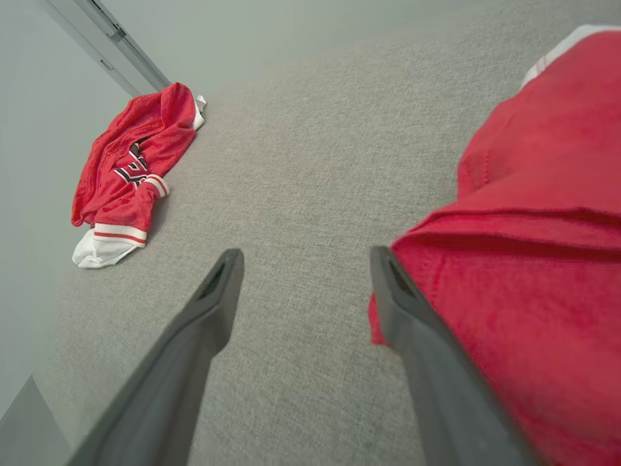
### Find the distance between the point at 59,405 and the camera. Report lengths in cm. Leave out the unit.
25.8

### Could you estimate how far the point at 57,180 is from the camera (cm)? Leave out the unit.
84.4

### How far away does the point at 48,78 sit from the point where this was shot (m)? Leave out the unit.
0.796

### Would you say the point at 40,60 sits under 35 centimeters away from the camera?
No.

